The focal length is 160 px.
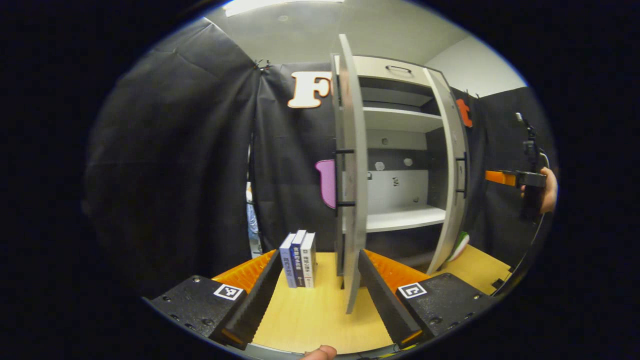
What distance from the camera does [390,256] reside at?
0.558 meters

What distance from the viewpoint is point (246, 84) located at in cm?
62.3

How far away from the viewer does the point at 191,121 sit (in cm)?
35.8

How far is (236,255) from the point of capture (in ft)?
2.079

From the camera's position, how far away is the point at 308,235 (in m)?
0.642

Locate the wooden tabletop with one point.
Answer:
(310, 315)

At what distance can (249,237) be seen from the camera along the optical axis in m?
0.758

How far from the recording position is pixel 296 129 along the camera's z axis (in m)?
0.782

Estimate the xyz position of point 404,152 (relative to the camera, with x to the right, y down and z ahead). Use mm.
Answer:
(426, -169, 707)

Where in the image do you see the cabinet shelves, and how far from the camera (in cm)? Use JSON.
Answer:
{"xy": [405, 217], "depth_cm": 55.4}

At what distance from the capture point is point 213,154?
511 mm

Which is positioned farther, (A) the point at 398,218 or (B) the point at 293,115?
(B) the point at 293,115

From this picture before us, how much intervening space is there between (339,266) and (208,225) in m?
0.528

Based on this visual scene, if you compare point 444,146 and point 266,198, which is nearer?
point 444,146

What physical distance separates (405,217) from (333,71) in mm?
681

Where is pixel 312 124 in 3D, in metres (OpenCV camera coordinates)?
(-0.037, -0.338, 0.775)

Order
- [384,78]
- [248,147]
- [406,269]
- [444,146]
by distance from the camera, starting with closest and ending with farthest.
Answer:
[406,269] → [384,78] → [444,146] → [248,147]

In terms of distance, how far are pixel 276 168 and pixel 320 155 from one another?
0.777 feet
